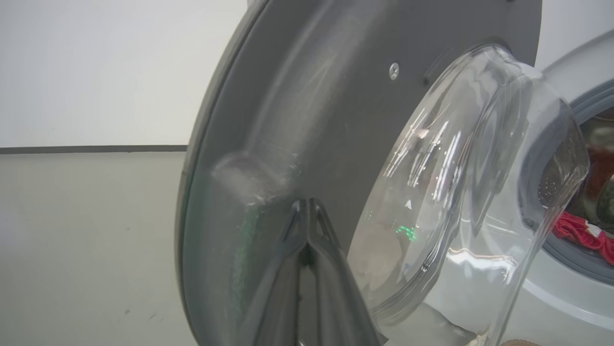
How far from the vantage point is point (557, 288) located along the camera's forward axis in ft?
1.243

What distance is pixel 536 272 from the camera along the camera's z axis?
15.50 inches

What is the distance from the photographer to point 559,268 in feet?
1.215

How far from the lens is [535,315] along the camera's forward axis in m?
0.400

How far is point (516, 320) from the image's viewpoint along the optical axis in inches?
16.64

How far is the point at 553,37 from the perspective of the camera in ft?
0.926

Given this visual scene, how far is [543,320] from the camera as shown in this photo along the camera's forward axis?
39.3cm
